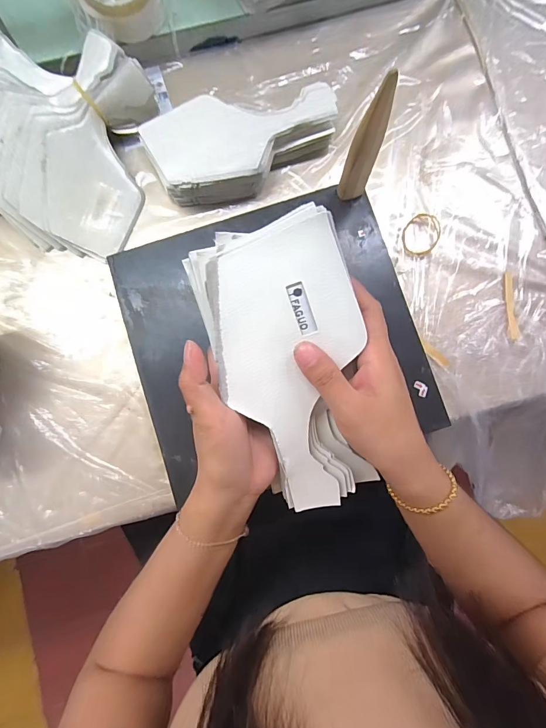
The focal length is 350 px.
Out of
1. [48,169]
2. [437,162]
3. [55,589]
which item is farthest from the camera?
[55,589]

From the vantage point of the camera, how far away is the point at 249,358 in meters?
0.24

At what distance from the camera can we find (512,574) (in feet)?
0.93

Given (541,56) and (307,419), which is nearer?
(307,419)

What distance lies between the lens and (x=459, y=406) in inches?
15.82

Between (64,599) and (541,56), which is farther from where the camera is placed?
(64,599)

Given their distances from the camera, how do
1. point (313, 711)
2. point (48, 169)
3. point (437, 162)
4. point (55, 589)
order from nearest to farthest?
point (313, 711) < point (48, 169) < point (437, 162) < point (55, 589)

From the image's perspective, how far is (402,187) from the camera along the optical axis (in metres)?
0.43

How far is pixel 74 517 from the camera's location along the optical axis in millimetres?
381

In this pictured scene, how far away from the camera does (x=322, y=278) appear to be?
0.734 ft

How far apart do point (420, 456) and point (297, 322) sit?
4.99 inches

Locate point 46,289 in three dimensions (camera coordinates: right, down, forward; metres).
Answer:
(-0.267, -0.088, 0.414)

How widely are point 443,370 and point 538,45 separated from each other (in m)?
0.43

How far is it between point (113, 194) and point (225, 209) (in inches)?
5.08

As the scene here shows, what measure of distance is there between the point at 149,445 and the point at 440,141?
0.50 meters

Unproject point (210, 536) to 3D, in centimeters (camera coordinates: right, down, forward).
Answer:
(-4.6, 12.6, 25.8)

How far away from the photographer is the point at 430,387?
0.38 metres

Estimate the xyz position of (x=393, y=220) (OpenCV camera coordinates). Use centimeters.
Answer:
(14.6, -17.4, 42.5)

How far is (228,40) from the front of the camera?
1.446ft

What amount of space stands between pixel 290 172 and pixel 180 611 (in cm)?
46.6

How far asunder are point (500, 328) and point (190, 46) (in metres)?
0.51

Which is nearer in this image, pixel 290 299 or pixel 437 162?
pixel 290 299

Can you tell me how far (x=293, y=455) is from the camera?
0.27 m
